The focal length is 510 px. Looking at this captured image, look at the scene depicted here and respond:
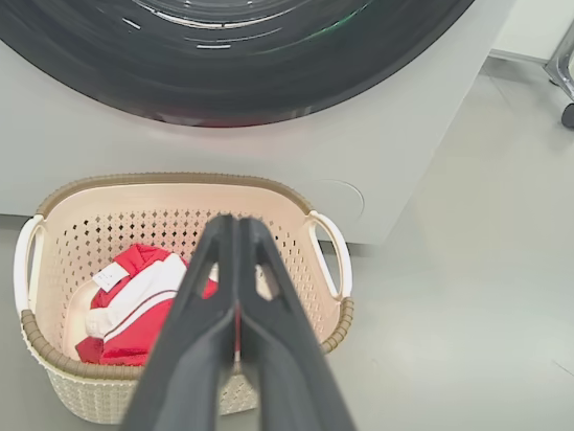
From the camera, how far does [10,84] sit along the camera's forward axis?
0.47 meters

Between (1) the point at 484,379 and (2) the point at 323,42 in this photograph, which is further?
(1) the point at 484,379

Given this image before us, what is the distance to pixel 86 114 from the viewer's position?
499 mm

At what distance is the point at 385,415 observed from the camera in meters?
0.57

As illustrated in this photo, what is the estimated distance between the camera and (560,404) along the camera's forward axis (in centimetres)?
64.4

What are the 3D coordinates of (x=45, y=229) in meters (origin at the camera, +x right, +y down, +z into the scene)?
(-0.221, 0.015, 0.465)

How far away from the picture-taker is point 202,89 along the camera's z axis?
17.65 inches

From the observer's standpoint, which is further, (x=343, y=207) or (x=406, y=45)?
(x=343, y=207)

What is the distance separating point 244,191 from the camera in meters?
0.57

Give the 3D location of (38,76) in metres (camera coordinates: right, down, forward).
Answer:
(-0.235, -0.129, 0.460)

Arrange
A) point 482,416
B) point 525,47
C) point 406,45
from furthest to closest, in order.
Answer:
point 525,47 > point 482,416 > point 406,45

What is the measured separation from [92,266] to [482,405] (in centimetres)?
45.6

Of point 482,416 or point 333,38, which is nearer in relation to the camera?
point 333,38

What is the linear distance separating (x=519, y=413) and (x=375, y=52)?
0.44 meters

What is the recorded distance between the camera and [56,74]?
16.89 inches

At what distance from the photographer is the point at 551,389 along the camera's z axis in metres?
0.66

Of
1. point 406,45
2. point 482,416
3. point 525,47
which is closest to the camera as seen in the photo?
point 406,45

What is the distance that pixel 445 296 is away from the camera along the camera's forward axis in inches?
28.12

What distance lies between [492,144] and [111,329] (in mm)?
820

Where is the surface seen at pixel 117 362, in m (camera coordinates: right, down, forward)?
(-0.125, 0.109, 0.391)

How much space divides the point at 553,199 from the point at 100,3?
2.717ft

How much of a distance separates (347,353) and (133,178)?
309mm

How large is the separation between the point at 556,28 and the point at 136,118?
103.9 centimetres
